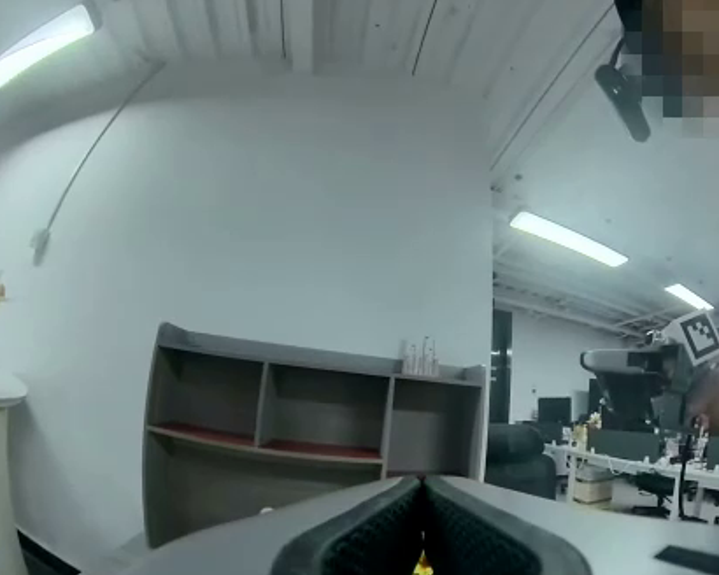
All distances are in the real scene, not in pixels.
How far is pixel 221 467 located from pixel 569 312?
4.219 m

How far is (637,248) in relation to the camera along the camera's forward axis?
163.4 centimetres

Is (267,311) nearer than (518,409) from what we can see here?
Yes

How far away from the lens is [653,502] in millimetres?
934

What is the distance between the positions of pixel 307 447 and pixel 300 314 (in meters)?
0.309

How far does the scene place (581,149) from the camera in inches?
46.91

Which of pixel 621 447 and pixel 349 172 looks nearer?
pixel 349 172

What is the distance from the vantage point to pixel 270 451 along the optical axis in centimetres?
44.6

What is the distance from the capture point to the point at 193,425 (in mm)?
532

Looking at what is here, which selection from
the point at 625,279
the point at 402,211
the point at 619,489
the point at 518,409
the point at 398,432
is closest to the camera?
the point at 398,432

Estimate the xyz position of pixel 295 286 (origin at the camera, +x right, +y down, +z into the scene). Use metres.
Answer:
(-0.161, -0.004, 0.687)

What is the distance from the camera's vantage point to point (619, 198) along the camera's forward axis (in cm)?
133.6

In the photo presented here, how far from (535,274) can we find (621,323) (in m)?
2.279

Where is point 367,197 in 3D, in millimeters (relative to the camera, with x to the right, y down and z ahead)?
(18, -271, 808)

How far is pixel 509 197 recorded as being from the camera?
1762mm

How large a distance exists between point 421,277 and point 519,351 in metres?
3.194

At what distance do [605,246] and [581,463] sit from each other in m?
1.924

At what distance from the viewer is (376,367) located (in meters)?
0.610

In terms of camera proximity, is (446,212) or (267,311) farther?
(446,212)

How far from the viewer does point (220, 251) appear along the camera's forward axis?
0.722 metres

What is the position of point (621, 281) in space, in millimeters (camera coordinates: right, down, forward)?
(2961, -237, 2158)

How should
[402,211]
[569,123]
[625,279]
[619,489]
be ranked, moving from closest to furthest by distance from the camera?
[402,211], [569,123], [619,489], [625,279]

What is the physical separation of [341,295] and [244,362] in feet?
0.908
